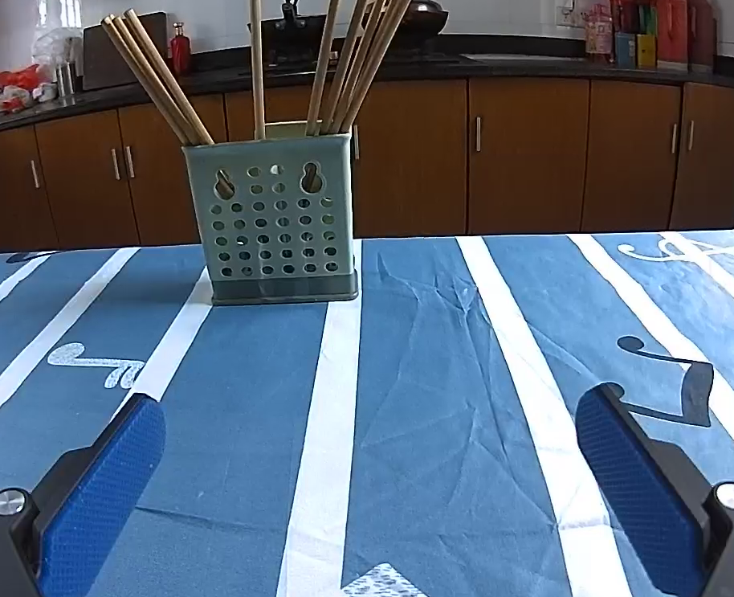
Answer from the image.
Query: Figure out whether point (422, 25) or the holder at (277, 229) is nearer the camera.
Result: Looks like the holder at (277, 229).
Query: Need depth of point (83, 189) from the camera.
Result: I'd say 1572 millimetres.
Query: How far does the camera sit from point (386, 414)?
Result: Depth: 308 millimetres.
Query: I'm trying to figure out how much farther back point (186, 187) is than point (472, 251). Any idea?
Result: 1062 millimetres more distance.
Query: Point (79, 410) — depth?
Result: I'd say 307 millimetres.
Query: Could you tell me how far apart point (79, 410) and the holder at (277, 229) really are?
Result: Around 216 millimetres, point to point.
